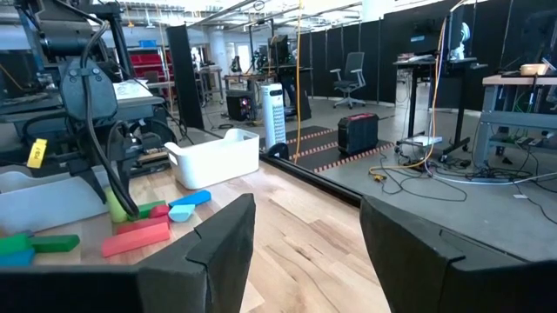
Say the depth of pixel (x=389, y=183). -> It's 2.67m away.
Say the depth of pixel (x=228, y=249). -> It's 0.08m away.
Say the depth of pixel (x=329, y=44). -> It's 5.33m away.
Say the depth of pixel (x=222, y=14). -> It's 4.93m away.
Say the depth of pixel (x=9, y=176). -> It's 0.52m away.
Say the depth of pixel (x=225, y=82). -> It's 5.22m away.
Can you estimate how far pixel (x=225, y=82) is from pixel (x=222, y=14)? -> That's roughly 1.16m.
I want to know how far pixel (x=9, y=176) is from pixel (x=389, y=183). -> It's about 2.65m.
